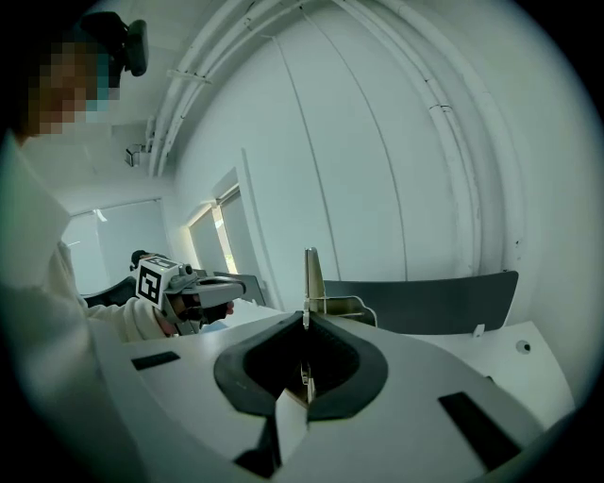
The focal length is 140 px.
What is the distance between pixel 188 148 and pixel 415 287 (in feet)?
8.627

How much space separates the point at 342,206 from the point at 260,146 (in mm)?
624

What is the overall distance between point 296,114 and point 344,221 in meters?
0.609

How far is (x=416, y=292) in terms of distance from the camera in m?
0.397

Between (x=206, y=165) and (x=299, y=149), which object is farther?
(x=206, y=165)

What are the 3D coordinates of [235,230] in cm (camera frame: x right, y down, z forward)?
(-71.5, -10.8, 141.6)

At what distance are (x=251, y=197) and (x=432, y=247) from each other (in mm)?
990

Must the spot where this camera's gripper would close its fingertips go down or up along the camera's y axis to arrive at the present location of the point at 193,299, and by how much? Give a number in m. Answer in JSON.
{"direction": "down", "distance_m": 0.045}

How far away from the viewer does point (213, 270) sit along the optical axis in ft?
6.337

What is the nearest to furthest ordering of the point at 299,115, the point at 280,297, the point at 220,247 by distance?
the point at 299,115 → the point at 280,297 → the point at 220,247

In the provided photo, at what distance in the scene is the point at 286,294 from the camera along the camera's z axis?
926mm

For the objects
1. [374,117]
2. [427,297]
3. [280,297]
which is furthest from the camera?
[280,297]

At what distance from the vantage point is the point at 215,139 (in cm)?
101.2

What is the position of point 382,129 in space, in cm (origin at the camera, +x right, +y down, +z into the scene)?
(31.3, -43.8, 43.1)

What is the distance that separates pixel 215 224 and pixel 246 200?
93.5 centimetres

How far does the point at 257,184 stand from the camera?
0.840 metres

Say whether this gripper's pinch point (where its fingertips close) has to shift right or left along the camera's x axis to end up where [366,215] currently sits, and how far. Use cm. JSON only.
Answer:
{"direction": "right", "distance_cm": 26.8}

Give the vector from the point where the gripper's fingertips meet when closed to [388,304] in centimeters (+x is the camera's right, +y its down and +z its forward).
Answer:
(32.8, 18.7, 35.7)

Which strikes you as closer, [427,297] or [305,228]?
[427,297]

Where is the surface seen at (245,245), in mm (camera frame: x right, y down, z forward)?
(-574, 49, 1366)

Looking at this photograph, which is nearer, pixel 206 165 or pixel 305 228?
pixel 305 228

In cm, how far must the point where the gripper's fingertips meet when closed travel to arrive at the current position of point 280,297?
94.3

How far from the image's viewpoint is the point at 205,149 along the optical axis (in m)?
1.147

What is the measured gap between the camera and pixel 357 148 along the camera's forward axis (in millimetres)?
503

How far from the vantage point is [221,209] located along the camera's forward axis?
1.491 metres

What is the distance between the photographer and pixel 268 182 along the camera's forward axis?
0.786m

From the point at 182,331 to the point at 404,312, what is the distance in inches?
25.98
